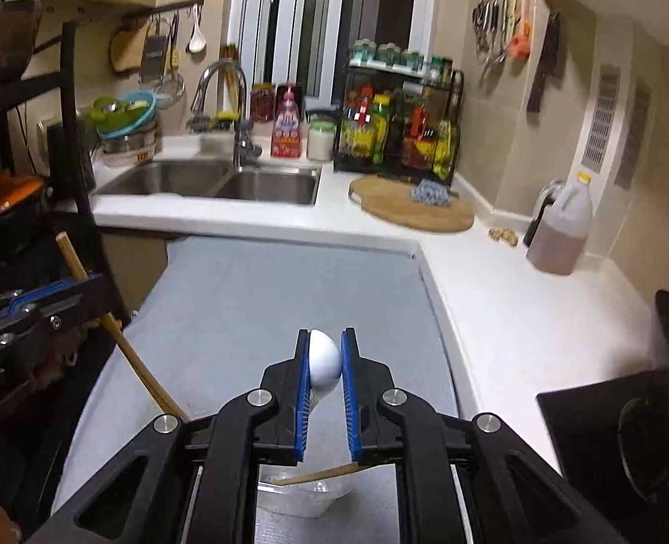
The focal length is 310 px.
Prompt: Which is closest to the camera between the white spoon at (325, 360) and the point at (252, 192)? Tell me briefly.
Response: The white spoon at (325, 360), I think.

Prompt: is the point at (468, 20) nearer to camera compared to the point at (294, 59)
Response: yes

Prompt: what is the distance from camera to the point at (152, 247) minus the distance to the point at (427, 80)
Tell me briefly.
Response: Just about -0.169 m.

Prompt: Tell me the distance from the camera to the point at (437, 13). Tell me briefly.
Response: The point at (437, 13) sits about 0.765 m away.

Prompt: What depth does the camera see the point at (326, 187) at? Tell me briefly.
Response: Somewhere near 0.821 m.

